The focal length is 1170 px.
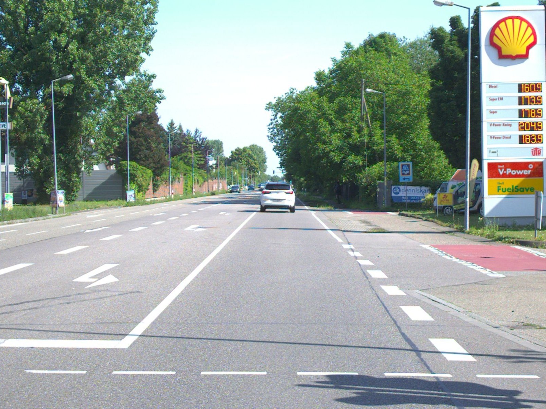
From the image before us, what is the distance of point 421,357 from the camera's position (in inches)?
406

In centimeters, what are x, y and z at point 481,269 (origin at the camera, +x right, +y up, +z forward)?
(371, -115, 2080)

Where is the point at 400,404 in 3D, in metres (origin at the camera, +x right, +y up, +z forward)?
(0.88, -1.37, 8.04)

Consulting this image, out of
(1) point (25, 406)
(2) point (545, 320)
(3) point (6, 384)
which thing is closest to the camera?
(1) point (25, 406)

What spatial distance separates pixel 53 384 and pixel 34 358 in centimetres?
132

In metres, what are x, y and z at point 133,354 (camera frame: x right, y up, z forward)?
(-1.22, -1.31, 10.27)

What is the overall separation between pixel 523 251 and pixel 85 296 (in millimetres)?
14295

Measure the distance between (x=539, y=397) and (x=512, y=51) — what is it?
96.9ft

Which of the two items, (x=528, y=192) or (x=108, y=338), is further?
(x=528, y=192)

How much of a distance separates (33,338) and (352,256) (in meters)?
13.5

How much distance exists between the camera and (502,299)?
15347mm

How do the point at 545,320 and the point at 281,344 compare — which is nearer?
the point at 281,344

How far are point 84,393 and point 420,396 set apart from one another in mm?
2419

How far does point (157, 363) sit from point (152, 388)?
1.35m

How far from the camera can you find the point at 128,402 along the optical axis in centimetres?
809

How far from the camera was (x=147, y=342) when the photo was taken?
1101cm

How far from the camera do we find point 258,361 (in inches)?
392

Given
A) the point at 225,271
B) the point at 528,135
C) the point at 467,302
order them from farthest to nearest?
the point at 528,135 → the point at 225,271 → the point at 467,302

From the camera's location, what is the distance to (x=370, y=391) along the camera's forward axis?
28.3 feet

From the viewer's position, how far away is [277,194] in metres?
60.5

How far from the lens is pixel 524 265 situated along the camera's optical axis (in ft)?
72.0

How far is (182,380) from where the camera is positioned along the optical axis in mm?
8982
